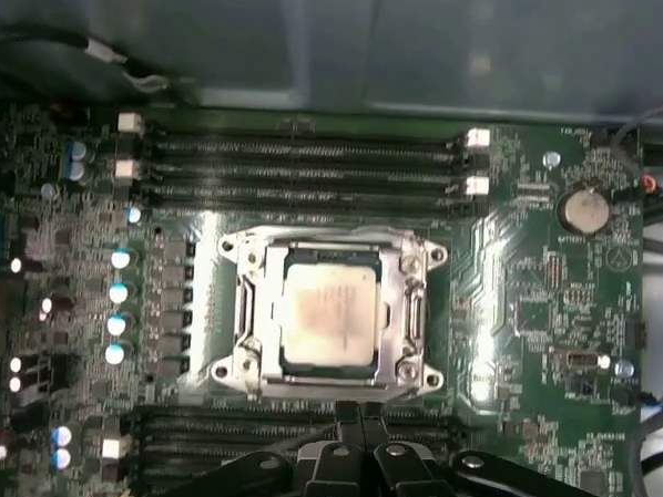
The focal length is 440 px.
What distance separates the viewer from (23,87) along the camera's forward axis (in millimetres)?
172

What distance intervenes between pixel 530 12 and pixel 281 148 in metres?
0.111

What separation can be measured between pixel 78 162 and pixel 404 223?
14.6cm

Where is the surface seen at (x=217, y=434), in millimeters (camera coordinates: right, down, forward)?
(-50, 81, 191)

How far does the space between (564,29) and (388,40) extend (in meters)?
0.053

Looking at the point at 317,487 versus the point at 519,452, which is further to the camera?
the point at 519,452

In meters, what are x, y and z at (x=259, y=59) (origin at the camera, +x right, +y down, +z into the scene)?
(-0.026, -0.069, 0.161)

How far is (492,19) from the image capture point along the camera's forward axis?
127 mm

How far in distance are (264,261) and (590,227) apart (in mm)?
146

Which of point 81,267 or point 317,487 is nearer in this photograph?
point 317,487

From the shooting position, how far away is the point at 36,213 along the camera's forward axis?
19.7 cm

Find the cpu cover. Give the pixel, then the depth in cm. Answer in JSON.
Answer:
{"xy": [332, 384], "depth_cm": 19.1}

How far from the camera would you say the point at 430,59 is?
153 mm

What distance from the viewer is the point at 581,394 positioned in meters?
0.197

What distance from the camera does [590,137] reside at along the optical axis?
203 mm

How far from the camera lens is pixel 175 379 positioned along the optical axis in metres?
0.194

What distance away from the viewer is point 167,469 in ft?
0.620

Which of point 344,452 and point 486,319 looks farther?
point 486,319
